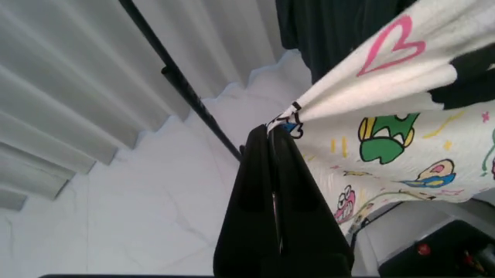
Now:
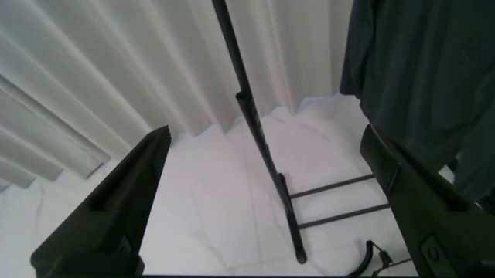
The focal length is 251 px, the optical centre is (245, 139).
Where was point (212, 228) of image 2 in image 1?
[189, 212]
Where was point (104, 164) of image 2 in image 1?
[69, 180]
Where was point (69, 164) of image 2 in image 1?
[32, 188]
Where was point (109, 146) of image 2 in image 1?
[70, 161]
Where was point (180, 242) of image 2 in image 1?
[162, 233]
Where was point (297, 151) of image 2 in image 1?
[254, 122]
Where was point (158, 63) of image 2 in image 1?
[95, 65]
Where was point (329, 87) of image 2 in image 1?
[271, 54]
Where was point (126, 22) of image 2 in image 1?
[47, 28]
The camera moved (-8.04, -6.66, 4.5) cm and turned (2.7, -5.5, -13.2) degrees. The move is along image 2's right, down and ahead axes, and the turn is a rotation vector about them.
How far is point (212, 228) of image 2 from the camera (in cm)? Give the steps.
Match in image 1: (189, 212)
Lens distortion: small
Without the rotation = (189, 212) rotated by (-2.7, 5.5, 13.2) degrees = (197, 211)
Disparity in y = 211 - 228 = -17 px
Pixels from centre = 211 - 139 = 72 px
Depth = (focal length × move down - pixels from centre × move ahead) / disparity = (251 × (-6.66) - 72 × 4.5) / (-17) = (-1671.66 - 324) / (-17) = -1995.66 / (-17) = 117.4 cm
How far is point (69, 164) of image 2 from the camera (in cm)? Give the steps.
Match in image 1: (32, 188)
Lens distortion: too large to triangulate
Depth by eye ≈ 148.9 cm
